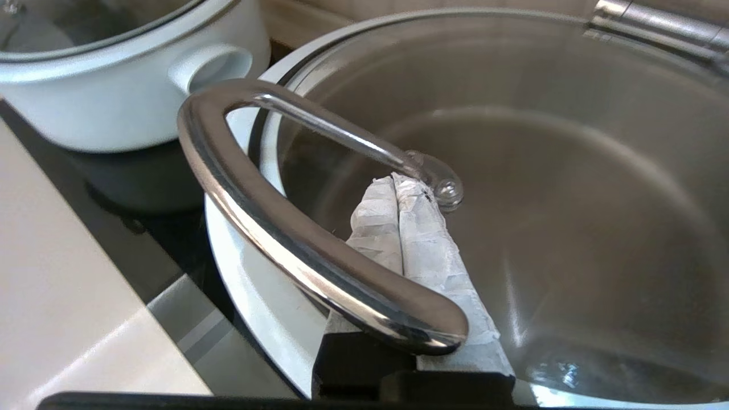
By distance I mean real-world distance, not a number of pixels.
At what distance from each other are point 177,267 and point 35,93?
0.23 metres

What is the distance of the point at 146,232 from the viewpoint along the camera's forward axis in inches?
13.86

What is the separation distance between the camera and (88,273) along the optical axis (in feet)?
1.05

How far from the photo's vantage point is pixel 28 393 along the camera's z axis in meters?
0.26

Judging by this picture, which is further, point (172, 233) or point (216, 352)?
point (172, 233)

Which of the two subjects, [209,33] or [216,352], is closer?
[216,352]

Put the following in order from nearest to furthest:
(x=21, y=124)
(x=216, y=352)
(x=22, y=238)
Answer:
(x=216, y=352) < (x=22, y=238) < (x=21, y=124)

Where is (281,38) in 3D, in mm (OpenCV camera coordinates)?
(-127, -256, 560)

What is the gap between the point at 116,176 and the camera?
41.0 centimetres

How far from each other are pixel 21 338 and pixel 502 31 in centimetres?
46.1

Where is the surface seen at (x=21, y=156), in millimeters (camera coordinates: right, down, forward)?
(-407, -58, 434)

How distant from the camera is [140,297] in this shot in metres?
0.30

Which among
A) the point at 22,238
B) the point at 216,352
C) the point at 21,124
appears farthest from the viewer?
the point at 21,124

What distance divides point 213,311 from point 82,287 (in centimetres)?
12.1

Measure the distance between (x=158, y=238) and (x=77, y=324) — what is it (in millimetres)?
92

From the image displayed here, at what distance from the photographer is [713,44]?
0.27m

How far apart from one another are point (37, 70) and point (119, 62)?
0.07 metres

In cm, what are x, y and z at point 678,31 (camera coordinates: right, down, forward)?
(24.7, -13.7, 28.5)

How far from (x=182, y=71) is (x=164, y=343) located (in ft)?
0.86

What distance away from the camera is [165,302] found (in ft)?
0.99

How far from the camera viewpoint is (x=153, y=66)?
36.3cm

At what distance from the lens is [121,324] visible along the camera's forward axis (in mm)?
287
